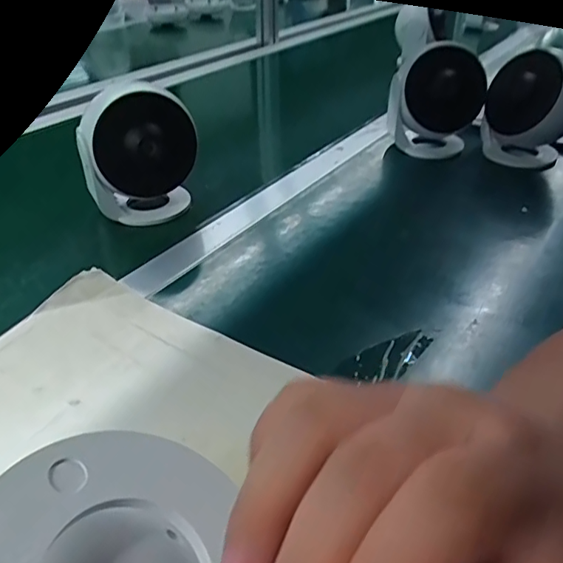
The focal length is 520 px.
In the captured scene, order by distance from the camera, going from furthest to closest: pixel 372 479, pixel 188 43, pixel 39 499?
pixel 188 43 > pixel 39 499 > pixel 372 479

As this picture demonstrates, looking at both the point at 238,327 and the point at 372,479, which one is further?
the point at 238,327

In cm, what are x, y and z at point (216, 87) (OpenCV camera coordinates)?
(-17.5, -52.4, 141.5)

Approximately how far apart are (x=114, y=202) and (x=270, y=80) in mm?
914

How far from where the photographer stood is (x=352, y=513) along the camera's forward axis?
4.27 inches

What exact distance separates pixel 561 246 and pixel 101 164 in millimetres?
463

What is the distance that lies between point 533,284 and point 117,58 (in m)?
1.590

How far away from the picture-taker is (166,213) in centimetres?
57.6

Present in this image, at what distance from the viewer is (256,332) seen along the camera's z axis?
0.408 m

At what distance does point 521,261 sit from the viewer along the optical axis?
1.637ft

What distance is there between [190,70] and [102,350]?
3.904ft

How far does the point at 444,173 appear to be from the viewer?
0.700 m

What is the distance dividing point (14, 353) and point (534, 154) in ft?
2.185

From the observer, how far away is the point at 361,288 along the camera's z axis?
1.505 feet

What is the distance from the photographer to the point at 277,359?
387 mm

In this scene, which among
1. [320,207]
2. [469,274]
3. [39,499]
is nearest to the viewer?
[39,499]

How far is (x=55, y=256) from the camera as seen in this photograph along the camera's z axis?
1.644ft

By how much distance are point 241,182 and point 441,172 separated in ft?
2.995

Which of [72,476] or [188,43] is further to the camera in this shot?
[188,43]

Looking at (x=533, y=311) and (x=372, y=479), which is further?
(x=533, y=311)

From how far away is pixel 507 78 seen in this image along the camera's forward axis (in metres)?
0.635

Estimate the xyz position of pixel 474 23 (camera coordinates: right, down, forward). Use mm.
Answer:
(559, -748, 1517)

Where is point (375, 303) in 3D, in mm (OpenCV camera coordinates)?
(80, 19, 447)
